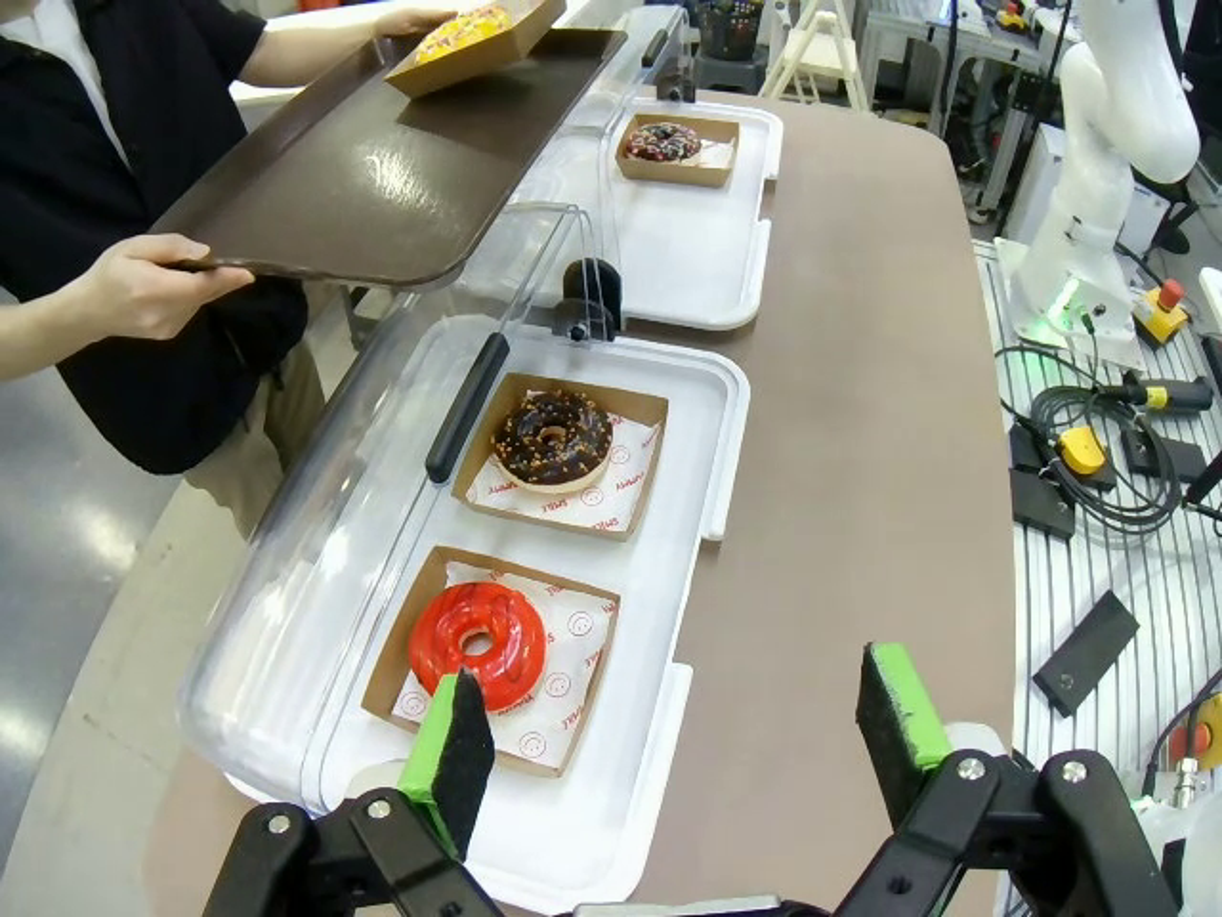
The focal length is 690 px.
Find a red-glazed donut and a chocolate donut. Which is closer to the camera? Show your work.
Red-glazed donut: at (472, 610), depth ≈ 45.0 cm
Chocolate donut: at (554, 444), depth ≈ 53.1 cm
Comparison: 45.0 < 53.1
Answer: red-glazed donut
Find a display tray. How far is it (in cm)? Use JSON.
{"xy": [371, 186], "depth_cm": 46.2}
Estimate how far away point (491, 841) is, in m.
0.385
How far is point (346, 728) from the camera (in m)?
0.422
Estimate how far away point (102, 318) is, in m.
0.398
